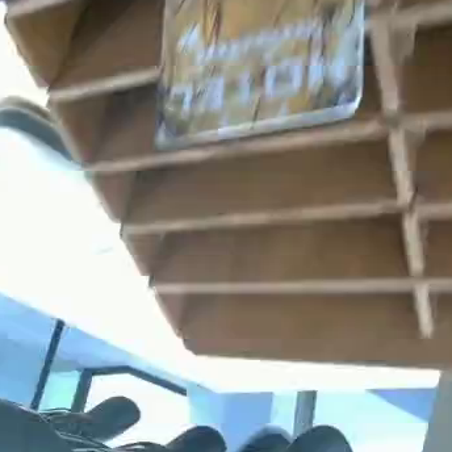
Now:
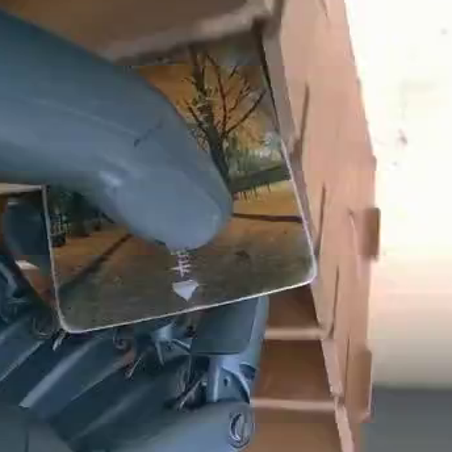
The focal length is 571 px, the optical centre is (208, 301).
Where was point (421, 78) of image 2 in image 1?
out of view
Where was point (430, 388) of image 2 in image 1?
out of view
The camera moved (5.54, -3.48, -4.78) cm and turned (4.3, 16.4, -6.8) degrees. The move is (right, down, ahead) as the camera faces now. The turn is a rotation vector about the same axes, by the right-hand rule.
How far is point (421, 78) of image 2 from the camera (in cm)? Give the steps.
In image 1: out of view, so can't triangulate
Depth by eye ≈ 20.3 cm
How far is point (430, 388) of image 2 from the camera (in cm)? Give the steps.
In image 1: out of view, so can't triangulate
Depth by eye ≈ 41.2 cm
